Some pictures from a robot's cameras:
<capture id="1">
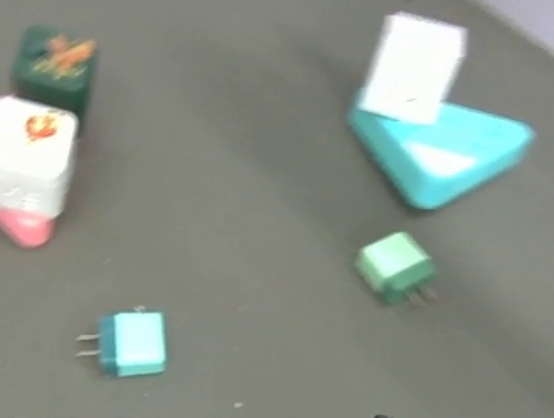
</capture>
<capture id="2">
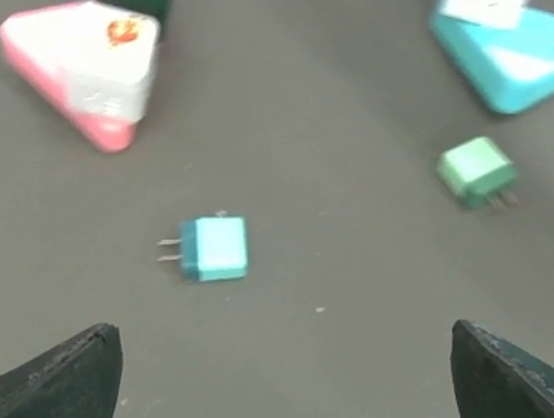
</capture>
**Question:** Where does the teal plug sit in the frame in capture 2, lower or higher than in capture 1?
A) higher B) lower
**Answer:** A)

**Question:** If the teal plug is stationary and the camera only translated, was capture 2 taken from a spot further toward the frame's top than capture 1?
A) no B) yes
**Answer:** A)

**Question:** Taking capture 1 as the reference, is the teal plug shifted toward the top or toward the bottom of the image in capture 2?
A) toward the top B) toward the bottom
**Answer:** A)

